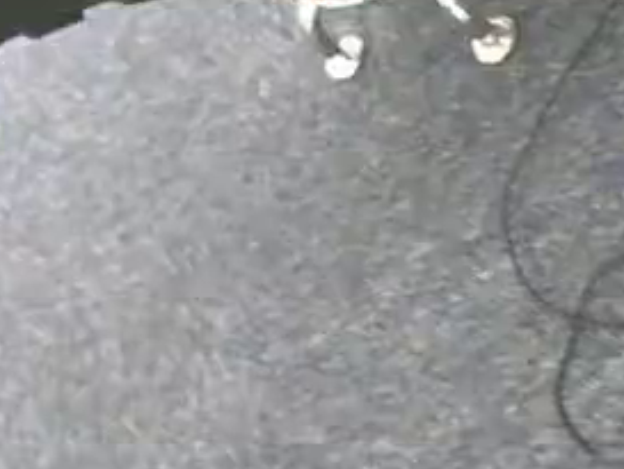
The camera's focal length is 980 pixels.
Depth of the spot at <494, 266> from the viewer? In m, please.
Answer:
Estimated at 0.823 m.
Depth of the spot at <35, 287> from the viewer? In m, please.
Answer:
Estimated at 1.343 m.
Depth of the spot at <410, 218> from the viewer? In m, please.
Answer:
Estimated at 0.914 m.
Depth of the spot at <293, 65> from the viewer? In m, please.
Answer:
Estimated at 1.116 m.
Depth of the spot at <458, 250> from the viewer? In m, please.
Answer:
Estimated at 0.859 m.
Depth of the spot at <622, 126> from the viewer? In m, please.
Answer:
Estimated at 0.770 m.
